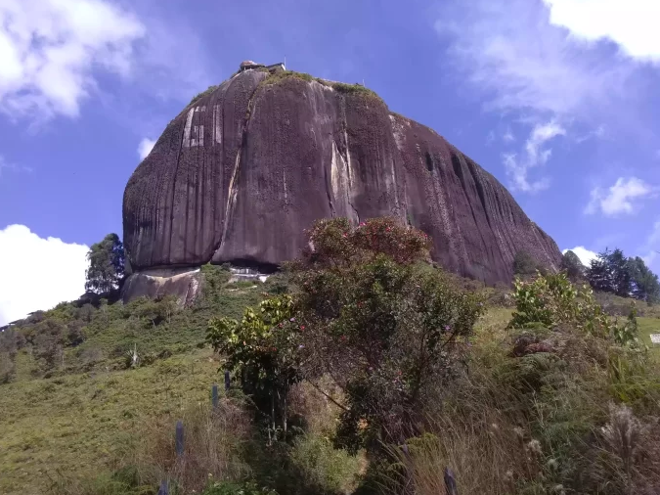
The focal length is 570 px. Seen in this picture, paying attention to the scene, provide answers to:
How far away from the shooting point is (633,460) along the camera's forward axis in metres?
3.11

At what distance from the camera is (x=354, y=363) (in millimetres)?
7500

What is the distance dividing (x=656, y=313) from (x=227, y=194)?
103ft

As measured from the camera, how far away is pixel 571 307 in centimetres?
900

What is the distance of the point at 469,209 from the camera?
57.0 meters

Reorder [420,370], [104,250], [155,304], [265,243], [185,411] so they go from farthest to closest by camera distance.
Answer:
[104,250] → [265,243] → [155,304] → [185,411] → [420,370]

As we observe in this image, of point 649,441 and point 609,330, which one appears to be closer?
point 649,441

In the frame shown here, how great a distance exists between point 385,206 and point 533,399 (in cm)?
4478

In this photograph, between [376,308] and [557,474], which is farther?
[376,308]

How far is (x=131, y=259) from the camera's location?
46.9 meters

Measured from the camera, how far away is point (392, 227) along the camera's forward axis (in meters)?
10.8

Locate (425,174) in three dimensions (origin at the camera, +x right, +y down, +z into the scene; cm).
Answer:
(921, -702, 5455)

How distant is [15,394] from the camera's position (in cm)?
2051

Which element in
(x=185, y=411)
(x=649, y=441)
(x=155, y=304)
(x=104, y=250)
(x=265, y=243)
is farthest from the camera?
(x=104, y=250)

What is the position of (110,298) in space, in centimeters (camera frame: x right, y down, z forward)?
(-1941, 451, 5072)

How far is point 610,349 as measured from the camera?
5070 millimetres

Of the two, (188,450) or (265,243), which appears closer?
(188,450)

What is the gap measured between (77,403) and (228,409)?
866 centimetres

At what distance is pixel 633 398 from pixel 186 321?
1243 inches

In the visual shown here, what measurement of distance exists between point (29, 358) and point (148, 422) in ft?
80.7

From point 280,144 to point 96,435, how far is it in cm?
3753

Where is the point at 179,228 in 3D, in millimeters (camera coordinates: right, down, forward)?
(-11822, -1512, 44961)

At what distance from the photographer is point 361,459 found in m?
9.86
